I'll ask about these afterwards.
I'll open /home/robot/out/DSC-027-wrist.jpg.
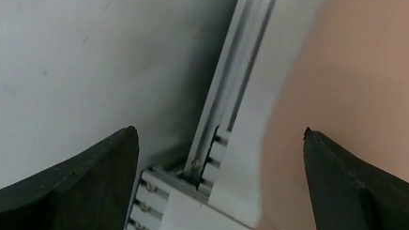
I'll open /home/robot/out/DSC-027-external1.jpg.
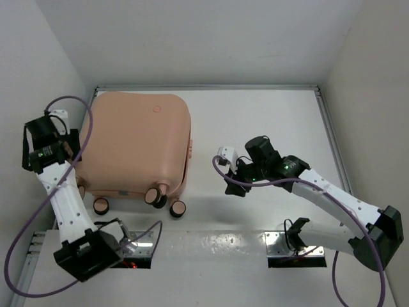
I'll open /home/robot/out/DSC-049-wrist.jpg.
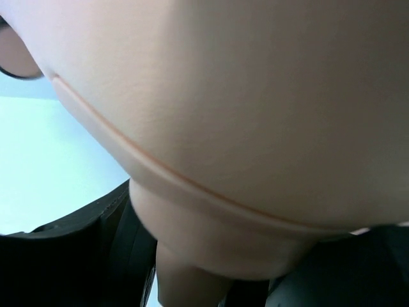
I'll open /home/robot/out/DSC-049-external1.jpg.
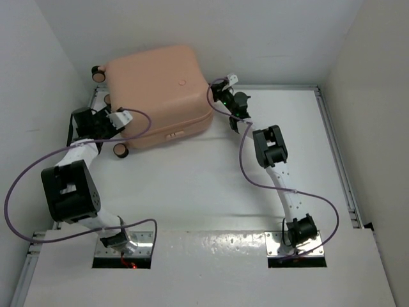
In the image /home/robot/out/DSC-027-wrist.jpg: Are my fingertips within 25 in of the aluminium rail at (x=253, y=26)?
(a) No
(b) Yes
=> b
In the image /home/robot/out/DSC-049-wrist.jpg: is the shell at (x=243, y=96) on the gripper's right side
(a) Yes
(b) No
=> a
